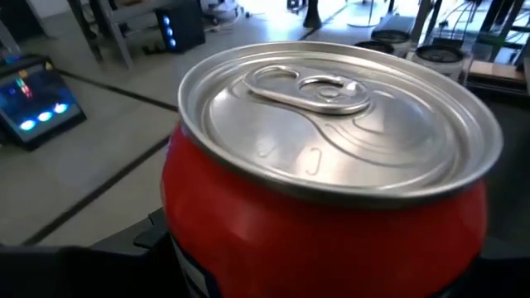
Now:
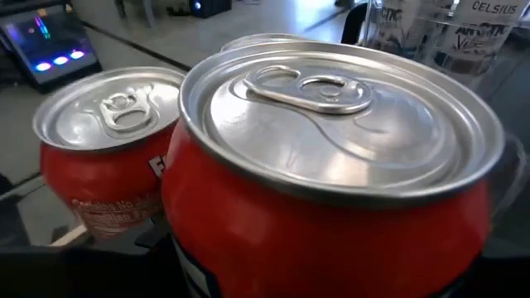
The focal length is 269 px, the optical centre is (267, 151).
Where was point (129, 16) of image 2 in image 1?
[106, 60]
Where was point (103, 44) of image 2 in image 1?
[83, 91]
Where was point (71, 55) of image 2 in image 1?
[55, 110]
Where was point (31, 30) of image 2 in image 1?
[13, 91]
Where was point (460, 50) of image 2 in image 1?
hidden
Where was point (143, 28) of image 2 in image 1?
[121, 70]
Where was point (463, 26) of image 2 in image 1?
hidden
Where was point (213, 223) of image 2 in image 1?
on the gripper
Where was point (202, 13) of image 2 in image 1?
[178, 49]
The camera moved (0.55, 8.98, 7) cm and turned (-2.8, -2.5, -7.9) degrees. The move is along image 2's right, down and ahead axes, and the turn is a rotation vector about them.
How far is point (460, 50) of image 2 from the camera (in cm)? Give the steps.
Same point in image 1: hidden, so can't triangulate
Depth ≈ 29.9 cm
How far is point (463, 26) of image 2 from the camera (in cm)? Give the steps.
Same point in image 1: hidden, so can't triangulate
Depth ≈ 28.7 cm
